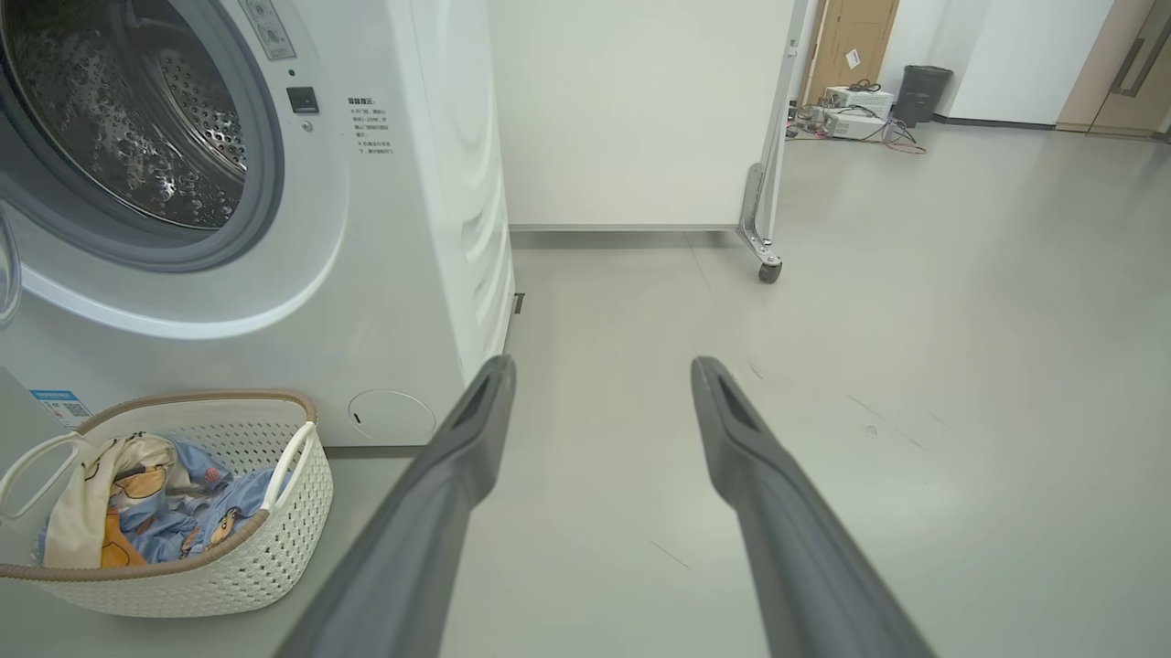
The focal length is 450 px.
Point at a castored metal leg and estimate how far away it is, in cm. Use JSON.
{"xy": [746, 229], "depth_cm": 108.9}
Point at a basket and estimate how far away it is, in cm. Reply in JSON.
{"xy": [253, 426], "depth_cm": 54.5}
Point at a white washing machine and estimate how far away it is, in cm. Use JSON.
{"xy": [253, 184], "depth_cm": 41.0}
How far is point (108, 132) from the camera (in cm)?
51.6
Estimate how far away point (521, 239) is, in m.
1.20
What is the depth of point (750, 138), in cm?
97.0
